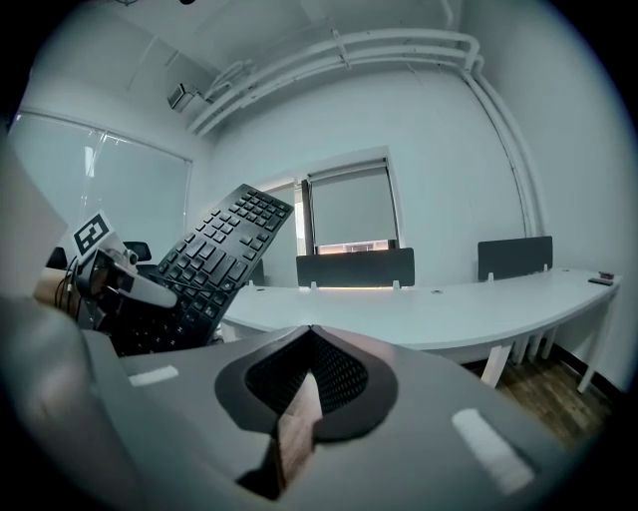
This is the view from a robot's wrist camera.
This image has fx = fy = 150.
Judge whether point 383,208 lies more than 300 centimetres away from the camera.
no
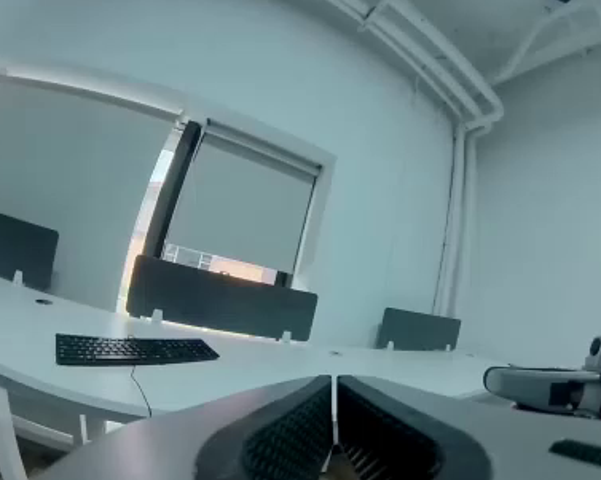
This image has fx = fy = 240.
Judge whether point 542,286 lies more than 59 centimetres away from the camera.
yes
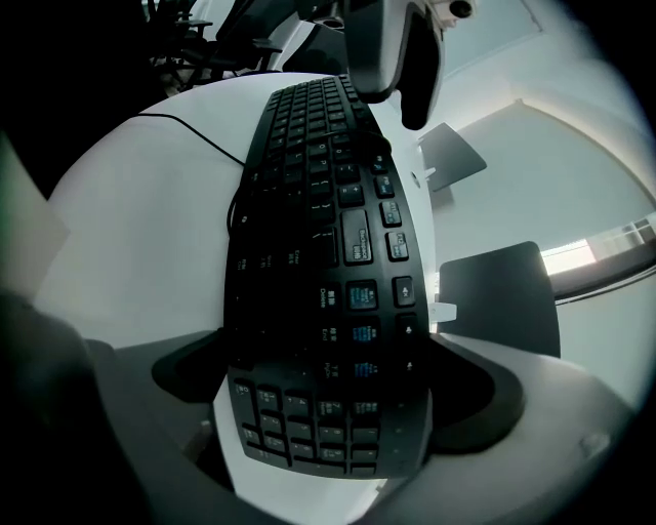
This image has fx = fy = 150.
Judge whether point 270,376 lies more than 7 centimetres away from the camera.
yes
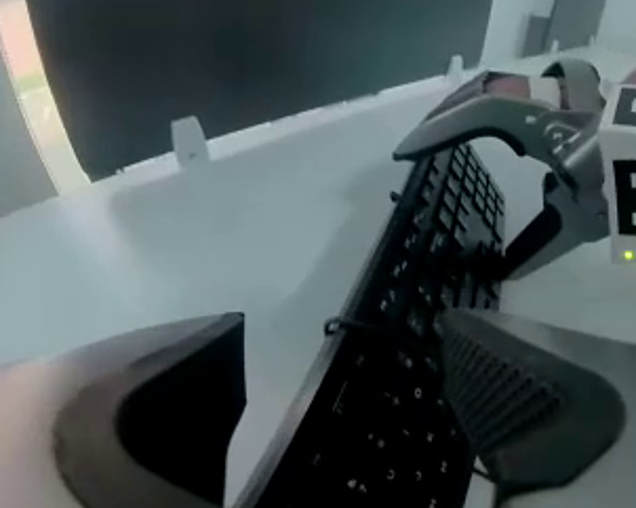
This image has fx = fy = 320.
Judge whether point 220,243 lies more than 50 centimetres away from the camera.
no
